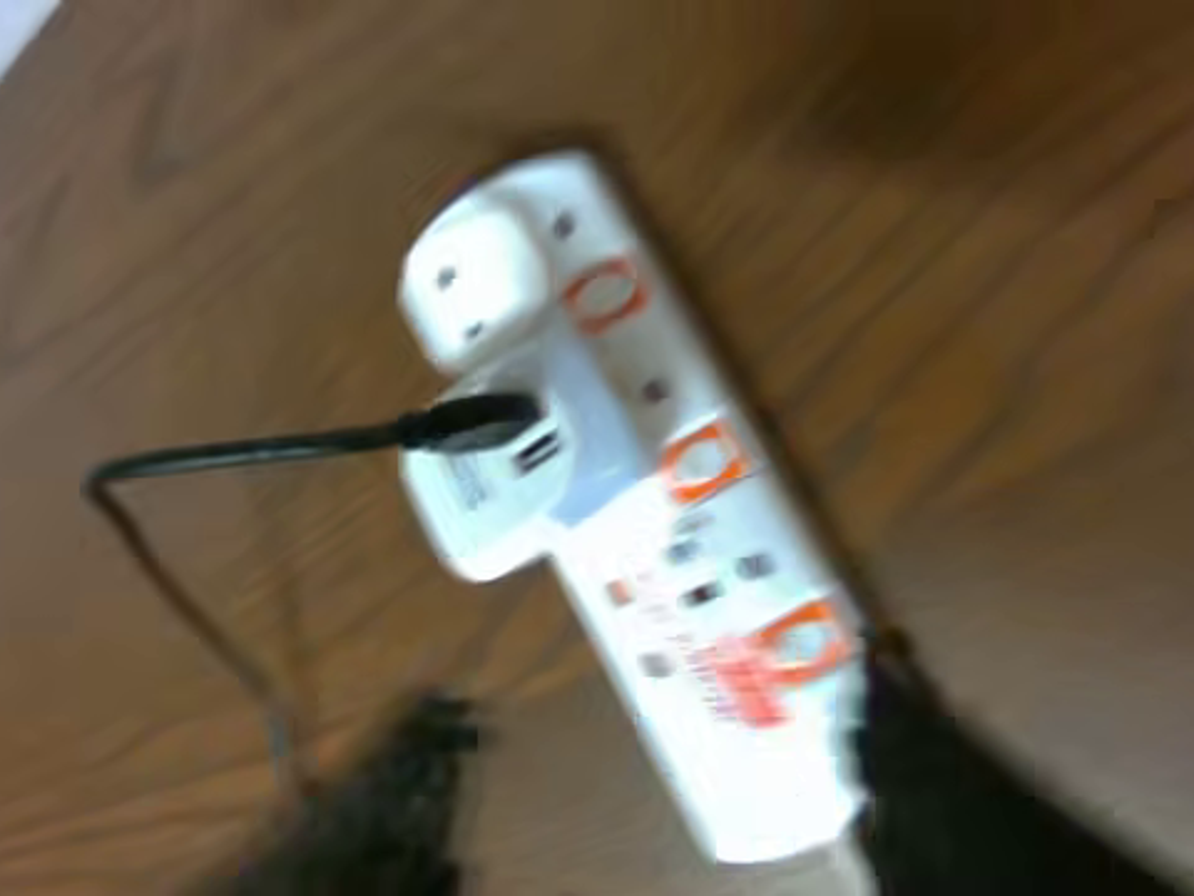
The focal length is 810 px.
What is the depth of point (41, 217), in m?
0.355
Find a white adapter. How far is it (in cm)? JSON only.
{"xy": [583, 486], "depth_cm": 19.6}
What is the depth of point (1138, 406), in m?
0.198
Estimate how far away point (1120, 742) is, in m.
0.203
